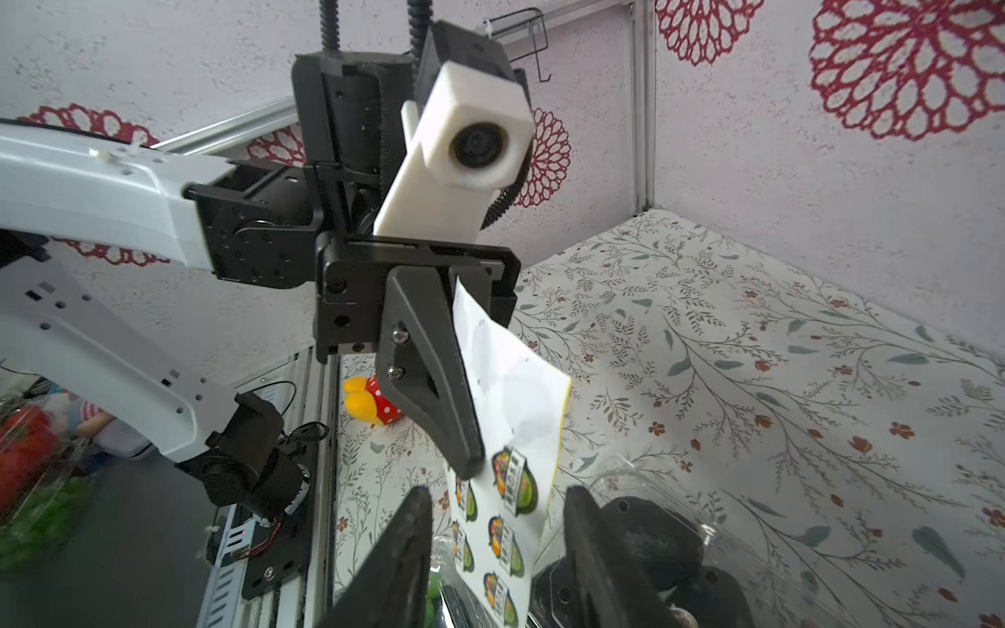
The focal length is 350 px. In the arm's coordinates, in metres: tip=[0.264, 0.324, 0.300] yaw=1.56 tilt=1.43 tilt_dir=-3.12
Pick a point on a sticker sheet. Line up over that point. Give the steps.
Sticker sheet: pixel (518, 387)
Going straight down, the gripper lands at: (524, 558)
Gap right in the image ≈ 0.009 m
Gap up in the image ≈ 0.026 m
Image right, in the arm's axes = (cos(yaw), sin(yaw)) = (cos(1.56), sin(1.56)) = (0.011, 1.000)
Image up, in the arm's axes = (-sin(yaw), cos(yaw)) = (-1.000, 0.011)
Move = gap right * image right + gap up * image up = 0.009 * (0.011, 1.000) + 0.026 * (-1.000, 0.011) = (-0.026, 0.009) m
New position = tip + move = (0.264, 0.324) + (-0.026, 0.009) = (0.238, 0.333) m
Distance to move = sqrt((-0.026)^2 + 0.009^2) = 0.028 m
Lined up before moving (within 0.02 m)? 0.028 >= 0.02, so no
